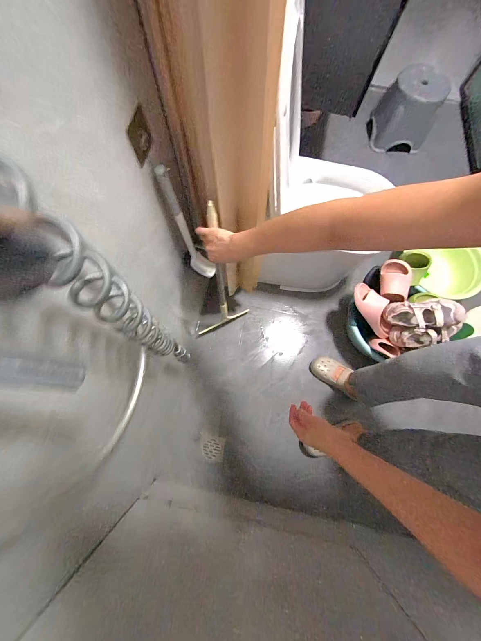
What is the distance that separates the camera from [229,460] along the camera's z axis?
38.87 inches

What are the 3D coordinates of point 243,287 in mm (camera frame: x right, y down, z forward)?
(16, -155, 1153)

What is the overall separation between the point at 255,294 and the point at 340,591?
988mm

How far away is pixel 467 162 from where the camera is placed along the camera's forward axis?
1434 mm

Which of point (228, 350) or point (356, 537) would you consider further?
point (228, 350)

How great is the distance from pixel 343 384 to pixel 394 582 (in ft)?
1.835

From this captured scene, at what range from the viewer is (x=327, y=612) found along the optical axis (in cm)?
56.3

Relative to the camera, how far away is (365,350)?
0.951m

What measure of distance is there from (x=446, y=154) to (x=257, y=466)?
194.5 centimetres

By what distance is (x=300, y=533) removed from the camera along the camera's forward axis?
0.796 metres

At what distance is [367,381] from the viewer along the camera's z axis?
84.2 centimetres

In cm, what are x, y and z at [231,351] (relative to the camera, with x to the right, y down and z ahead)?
(-4.2, 14.3, 111.7)

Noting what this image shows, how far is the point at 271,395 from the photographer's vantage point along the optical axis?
109.9 centimetres

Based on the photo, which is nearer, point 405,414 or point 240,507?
point 240,507

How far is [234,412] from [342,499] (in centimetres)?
50.6

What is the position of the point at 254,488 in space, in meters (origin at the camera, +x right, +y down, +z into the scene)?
(0.054, 0.648, 0.943)

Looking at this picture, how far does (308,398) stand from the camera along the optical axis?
3.589 feet

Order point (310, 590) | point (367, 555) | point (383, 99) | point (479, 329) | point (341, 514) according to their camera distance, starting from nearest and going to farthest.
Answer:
point (310, 590) < point (367, 555) < point (341, 514) < point (479, 329) < point (383, 99)

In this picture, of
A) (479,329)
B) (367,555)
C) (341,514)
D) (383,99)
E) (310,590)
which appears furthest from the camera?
(383,99)

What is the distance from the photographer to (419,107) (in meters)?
1.199

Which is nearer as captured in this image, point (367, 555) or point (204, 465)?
point (367, 555)

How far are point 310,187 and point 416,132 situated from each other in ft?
2.916

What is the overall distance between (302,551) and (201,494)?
36.9cm
